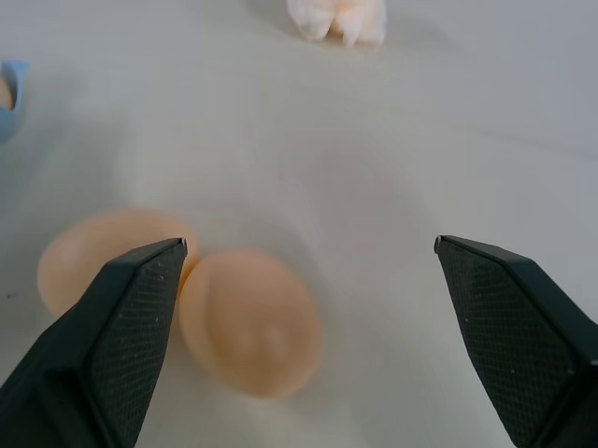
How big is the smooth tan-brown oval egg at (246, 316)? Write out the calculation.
Actual span ≈ 5.0 cm
Endpoints: (196, 266), (308, 378)
Span in the image = sqrt((308 - 196)^2 + (378 - 266)^2) = 158 px
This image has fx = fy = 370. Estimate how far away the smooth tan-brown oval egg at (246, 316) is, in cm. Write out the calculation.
Distance = focal length * actual span / span in the image = 370 * 5.0 / 158 = 11.7 cm
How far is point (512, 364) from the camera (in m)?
0.07
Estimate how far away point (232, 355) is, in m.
0.10
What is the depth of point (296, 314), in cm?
11.7
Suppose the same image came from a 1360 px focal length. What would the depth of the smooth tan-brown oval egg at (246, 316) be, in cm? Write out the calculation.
Distance = focal length * actual span / span in the image = 1360 * 5.0 / 158 = 43.0 cm
